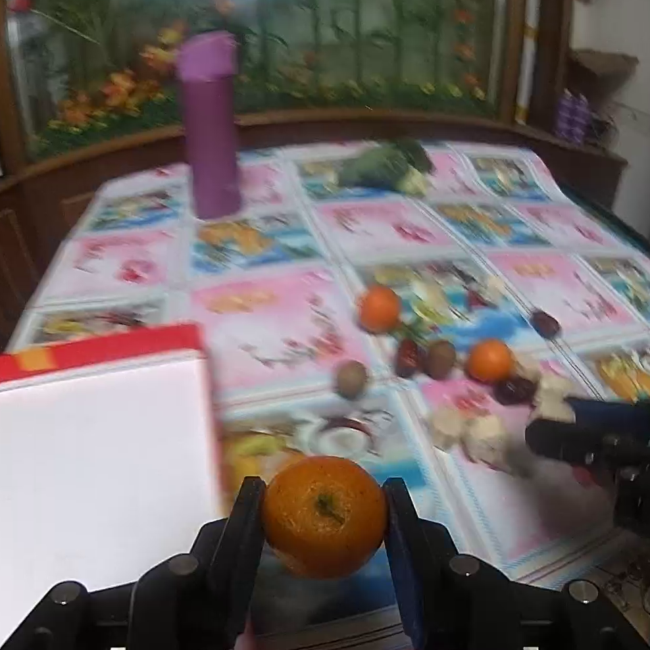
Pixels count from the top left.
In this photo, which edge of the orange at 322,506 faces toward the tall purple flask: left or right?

left

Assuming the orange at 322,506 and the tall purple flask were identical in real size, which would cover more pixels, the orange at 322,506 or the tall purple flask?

the orange

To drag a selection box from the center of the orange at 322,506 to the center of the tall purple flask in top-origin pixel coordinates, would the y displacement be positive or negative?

negative

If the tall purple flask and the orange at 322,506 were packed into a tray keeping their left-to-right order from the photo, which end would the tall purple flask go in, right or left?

left

